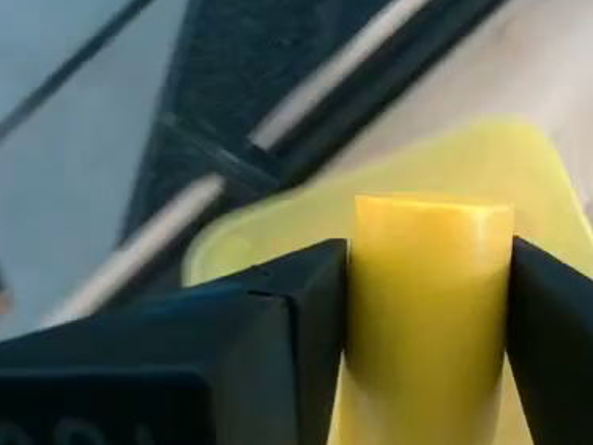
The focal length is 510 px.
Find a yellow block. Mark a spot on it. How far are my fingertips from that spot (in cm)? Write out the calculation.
Where the fingertips would meet: pixel (419, 263), depth ≈ 11.0 cm
Yellow block: pixel (432, 242), depth ≈ 8.5 cm
Forward = object depth - fingertip depth = 8.5 - 11.0 = -2.5 cm
Right of the fingertips ≈ 0.0 cm
Down from the fingertips ≈ -0.8 cm
Total distance = √(forward² + right² + down²) = √((-2.5)² + 0.0² + (-0.8)²) = 2.6 cm
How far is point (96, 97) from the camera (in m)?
1.60
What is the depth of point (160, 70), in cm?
155.3
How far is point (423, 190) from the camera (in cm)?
16.4
